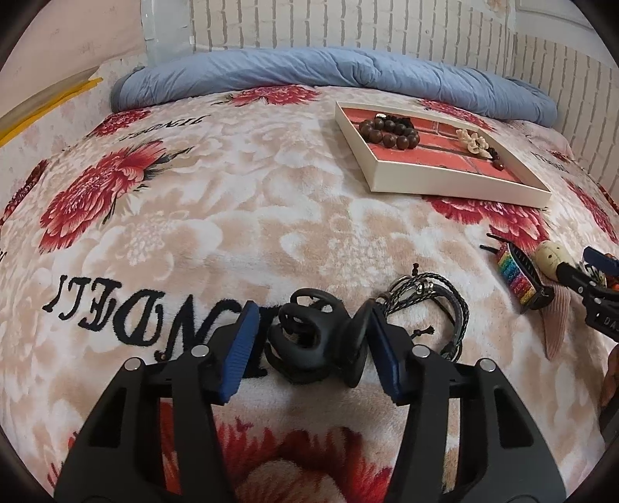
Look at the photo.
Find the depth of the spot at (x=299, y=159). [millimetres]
263 mm

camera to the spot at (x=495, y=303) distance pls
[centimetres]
14.1 cm

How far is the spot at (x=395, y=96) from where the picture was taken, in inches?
24.4 in

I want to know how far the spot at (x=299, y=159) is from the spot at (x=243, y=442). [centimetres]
26.6 cm

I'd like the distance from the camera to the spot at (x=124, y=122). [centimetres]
54.7 cm

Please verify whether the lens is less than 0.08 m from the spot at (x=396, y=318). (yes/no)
no

